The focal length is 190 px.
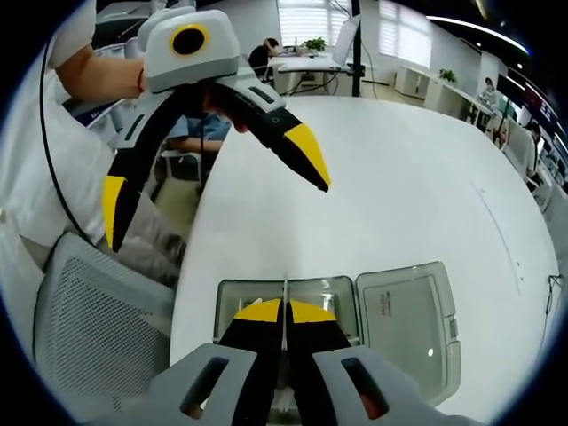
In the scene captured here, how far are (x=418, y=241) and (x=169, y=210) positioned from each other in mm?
1576

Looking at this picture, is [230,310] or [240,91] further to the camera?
[230,310]

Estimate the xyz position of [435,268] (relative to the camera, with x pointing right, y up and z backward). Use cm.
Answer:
(16.4, -5.6, -15.1)

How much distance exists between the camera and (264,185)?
291mm

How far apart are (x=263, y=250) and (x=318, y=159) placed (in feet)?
0.45

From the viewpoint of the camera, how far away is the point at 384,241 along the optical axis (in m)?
0.21

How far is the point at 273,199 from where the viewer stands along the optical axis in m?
0.27

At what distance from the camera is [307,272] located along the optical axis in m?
0.20

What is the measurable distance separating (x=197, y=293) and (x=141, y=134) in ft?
0.58

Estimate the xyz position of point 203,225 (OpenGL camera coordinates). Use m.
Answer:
(-0.116, -0.012, -0.252)

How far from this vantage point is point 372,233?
0.724 ft

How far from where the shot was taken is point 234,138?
0.40 m

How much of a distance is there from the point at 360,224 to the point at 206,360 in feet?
0.75

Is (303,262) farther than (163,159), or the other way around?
(163,159)

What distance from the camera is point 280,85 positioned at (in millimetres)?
2141

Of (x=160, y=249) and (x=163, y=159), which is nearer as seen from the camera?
(x=160, y=249)

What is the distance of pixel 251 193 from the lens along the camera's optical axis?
282 millimetres
